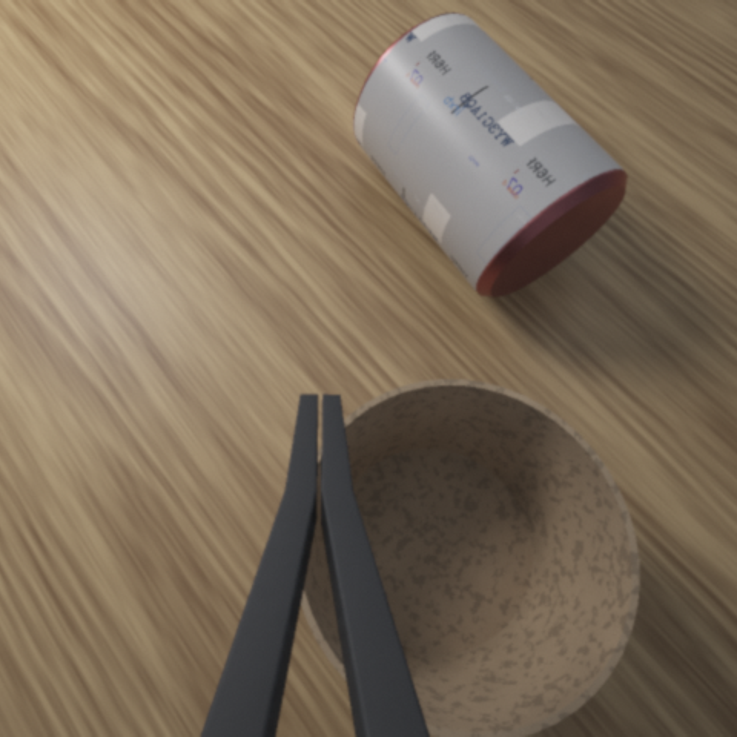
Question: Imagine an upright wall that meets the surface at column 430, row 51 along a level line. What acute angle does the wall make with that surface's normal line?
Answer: 13 deg.

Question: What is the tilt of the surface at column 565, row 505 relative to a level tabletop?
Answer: 79 deg.

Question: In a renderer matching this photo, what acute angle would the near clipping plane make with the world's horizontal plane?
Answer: 20 deg.

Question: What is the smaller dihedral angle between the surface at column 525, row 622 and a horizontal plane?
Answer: 76 deg.

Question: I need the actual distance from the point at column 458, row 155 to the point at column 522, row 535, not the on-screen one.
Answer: 6.3 inches.

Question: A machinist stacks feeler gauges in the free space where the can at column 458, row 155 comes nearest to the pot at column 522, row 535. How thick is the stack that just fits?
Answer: 2.2 inches.

